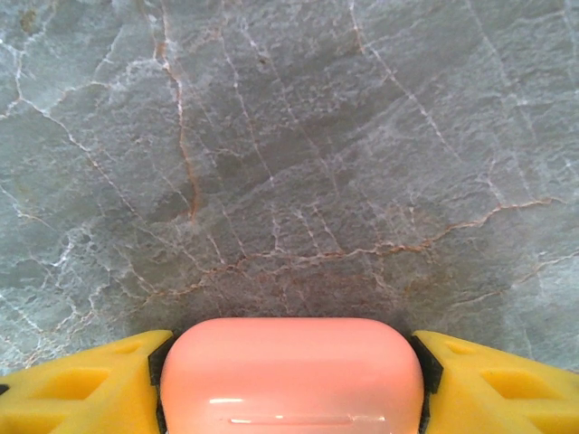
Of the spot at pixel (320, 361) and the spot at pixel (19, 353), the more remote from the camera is the spot at pixel (19, 353).
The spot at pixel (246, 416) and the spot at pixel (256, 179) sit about 5.0 cm from each other.
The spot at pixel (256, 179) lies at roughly 7.9 cm from the camera.
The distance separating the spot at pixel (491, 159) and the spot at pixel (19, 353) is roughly 12.9 cm.
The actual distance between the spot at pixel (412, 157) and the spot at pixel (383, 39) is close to 2.5 cm.
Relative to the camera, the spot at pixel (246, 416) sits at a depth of 7.3 cm.
